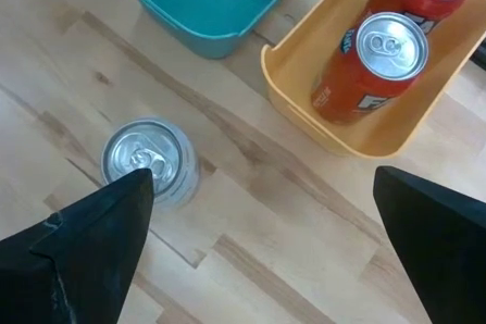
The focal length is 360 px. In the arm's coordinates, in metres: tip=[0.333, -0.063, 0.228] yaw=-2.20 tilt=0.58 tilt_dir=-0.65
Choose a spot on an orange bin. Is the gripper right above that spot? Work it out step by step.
Orange bin: at (307, 74)
Where the gripper would land: (246, 200)
Error right in the image ≈ 0.065 m
Error up in the image ≈ 0.133 m
Image right, in the arm's axes = (cos(yaw), sin(yaw)) = (cos(-2.20), sin(-2.20)) = (-0.589, -0.808)
Image up, in the arm's axes = (-sin(yaw), cos(yaw)) = (0.808, -0.589)
Move = error right × image right + error up × image up = 0.065 × (-0.589, -0.808) + 0.133 × (0.808, -0.589) = (0.069, -0.131) m
New position = tip + move = (0.333, -0.063) + (0.069, -0.131) = (0.402, -0.194) m
Distance to move = √(0.069² + (-0.131)²) = 0.148 m
Lined up (within 0.02 m)? 0.148 ≥ 0.02, so no
